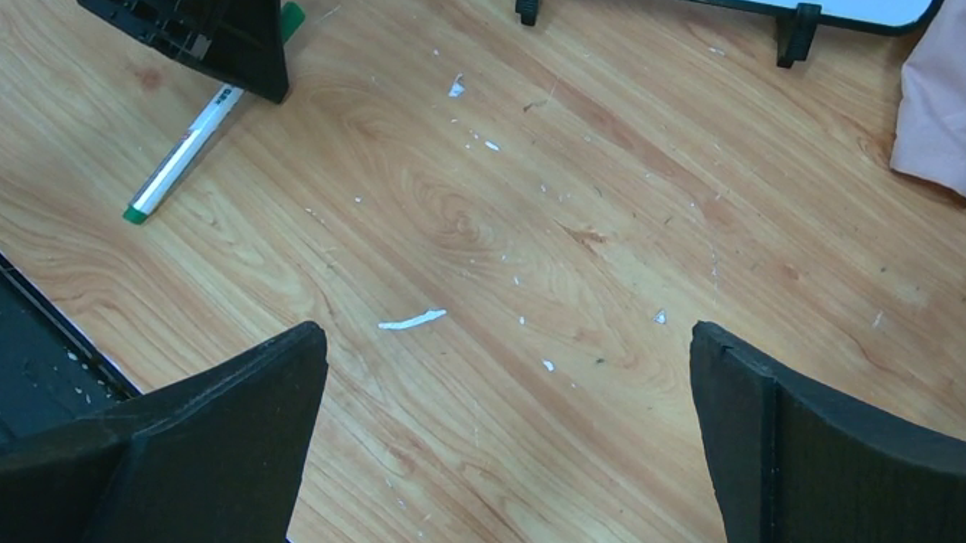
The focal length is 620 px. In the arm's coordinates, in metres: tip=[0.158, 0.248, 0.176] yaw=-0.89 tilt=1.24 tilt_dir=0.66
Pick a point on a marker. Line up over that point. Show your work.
Marker: pixel (172, 167)
Spot straight below the gripper: (504, 419)
Offset right in the picture ≈ -0.176 m
Offset up in the picture ≈ 0.123 m
Picture right, in the arm's axes = (cos(yaw), sin(yaw)) = (cos(-0.89), sin(-0.89)) = (0.629, -0.777)
Picture up, in the arm's axes = (-sin(yaw), cos(yaw)) = (0.777, 0.629)
Move = offset right × picture right + offset up × picture up = -0.176 × (0.629, -0.777) + 0.123 × (0.777, 0.629) = (-0.015, 0.214) m
New position = tip + move = (0.158, 0.248) + (-0.015, 0.214) = (0.143, 0.462) m
Distance to move = √((-0.015)² + 0.214²) = 0.215 m
Lined up before moving (within 0.02 m)? 0.215 ≥ 0.02, so no
